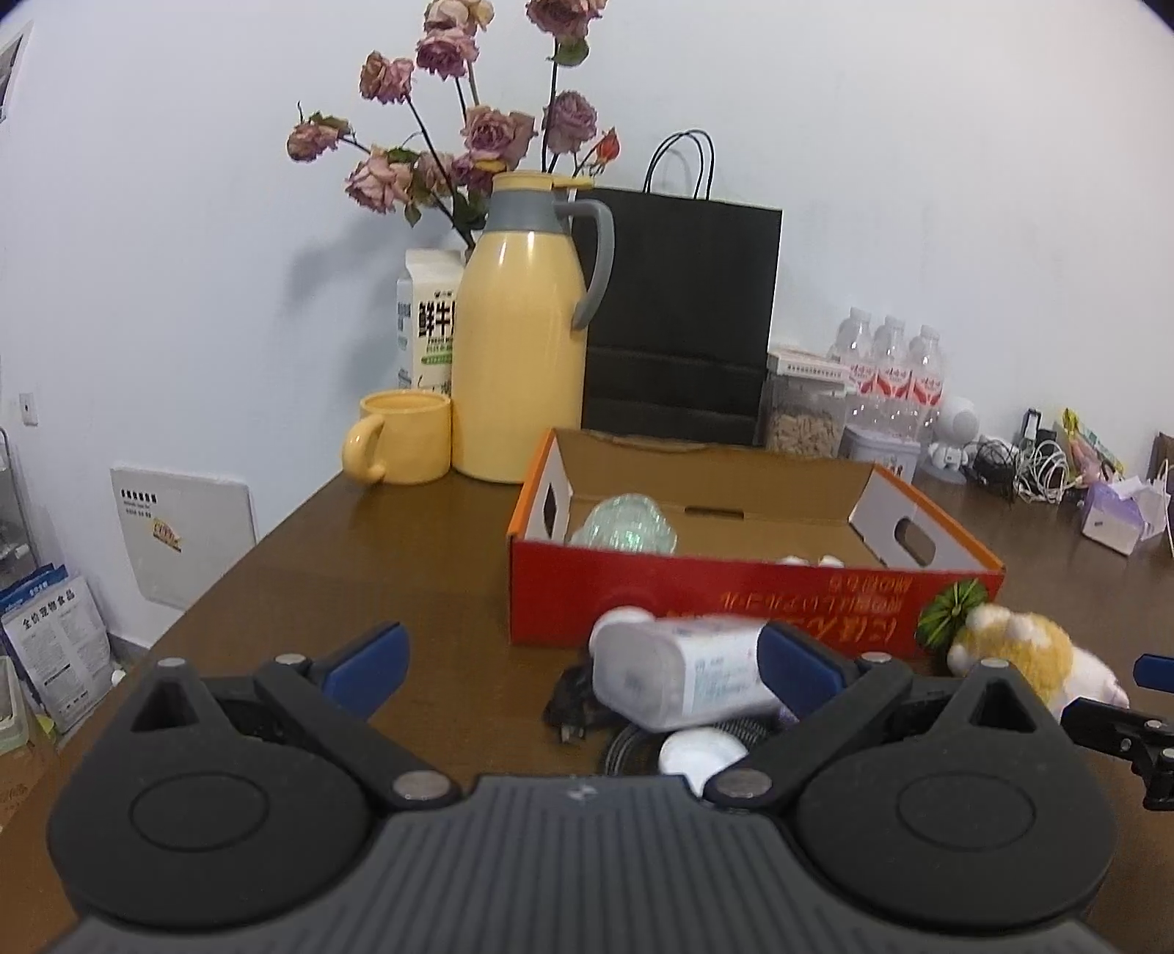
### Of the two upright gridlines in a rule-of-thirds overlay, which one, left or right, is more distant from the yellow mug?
Right

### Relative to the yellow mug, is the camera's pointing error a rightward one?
Yes

